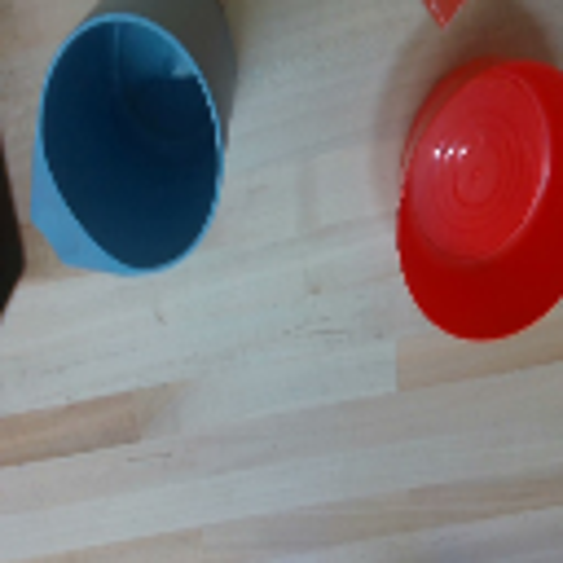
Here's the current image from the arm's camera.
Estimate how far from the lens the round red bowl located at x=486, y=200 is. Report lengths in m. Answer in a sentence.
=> The distance between the lens and the round red bowl located at x=486, y=200 is 0.36m.
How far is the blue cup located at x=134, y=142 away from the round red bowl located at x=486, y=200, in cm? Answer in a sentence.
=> The blue cup located at x=134, y=142 and the round red bowl located at x=486, y=200 sit about 23cm from each other.
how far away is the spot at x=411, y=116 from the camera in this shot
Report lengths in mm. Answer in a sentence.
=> The distance between the lens and the spot at x=411, y=116 is 343mm.
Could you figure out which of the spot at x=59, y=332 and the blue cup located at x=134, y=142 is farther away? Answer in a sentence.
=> Between the spot at x=59, y=332 and the blue cup located at x=134, y=142, the one lying at greater depth is the spot at x=59, y=332.
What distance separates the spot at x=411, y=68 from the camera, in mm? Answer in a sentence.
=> The range from the camera to the spot at x=411, y=68 is 333mm.
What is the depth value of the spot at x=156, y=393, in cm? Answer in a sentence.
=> The camera is separated from the spot at x=156, y=393 by 41cm.
